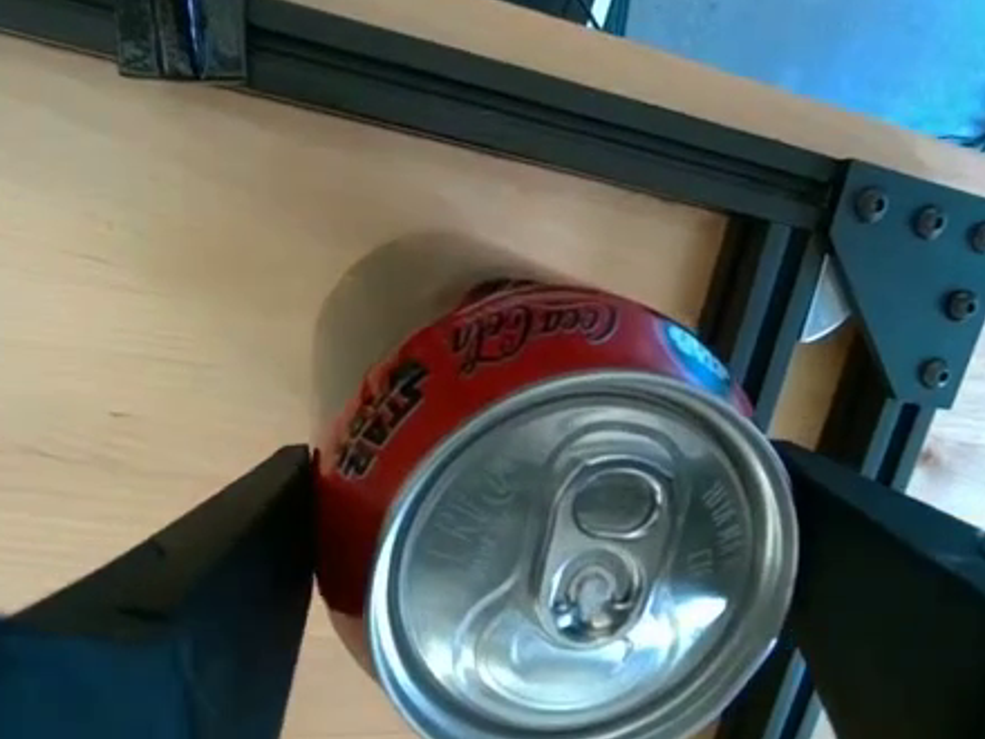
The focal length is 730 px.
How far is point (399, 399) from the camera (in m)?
0.087
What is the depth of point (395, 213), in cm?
18.8
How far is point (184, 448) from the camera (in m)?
0.193
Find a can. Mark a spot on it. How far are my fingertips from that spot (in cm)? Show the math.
Where the fingertips would meet: pixel (542, 498), depth ≈ 10.9 cm
Can: pixel (556, 536), depth ≈ 8.7 cm
Forward = object depth - fingertip depth = 8.7 - 10.9 = -2.2 cm
Right of the fingertips ≈ -0.1 cm
Down from the fingertips ≈ 0.1 cm
Straight-line distance = sqrt(forward^2 + right^2 + down^2) = sqrt((-2.2)^2 + (-0.1)^2 + 0.1^2) = 2.2 cm
